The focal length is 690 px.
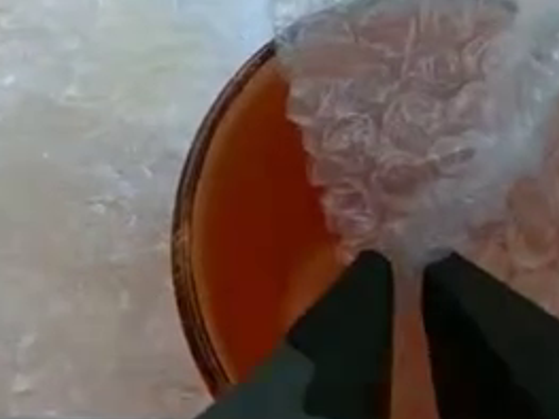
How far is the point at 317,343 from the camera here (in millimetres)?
74

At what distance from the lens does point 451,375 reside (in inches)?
3.43

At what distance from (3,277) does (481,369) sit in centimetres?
17.0

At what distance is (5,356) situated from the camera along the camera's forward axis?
202 mm

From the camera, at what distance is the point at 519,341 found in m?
0.073

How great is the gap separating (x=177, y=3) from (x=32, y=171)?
8.2cm

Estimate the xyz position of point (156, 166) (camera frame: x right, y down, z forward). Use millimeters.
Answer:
(-39, -14, 228)

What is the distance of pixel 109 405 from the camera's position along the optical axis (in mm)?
198

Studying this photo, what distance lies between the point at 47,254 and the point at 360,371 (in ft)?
0.543

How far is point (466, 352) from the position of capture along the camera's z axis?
80 mm

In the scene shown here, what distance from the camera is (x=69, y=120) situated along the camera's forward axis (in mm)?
233

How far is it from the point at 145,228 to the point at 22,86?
0.068 m

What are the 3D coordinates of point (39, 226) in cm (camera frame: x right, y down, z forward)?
(-7.2, 0.5, 21.8)

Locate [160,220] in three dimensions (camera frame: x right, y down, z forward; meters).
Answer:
(-0.037, 0.003, 0.221)

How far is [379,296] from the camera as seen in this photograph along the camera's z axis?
0.086 metres

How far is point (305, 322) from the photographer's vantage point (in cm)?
8.0

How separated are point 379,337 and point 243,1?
0.666 feet
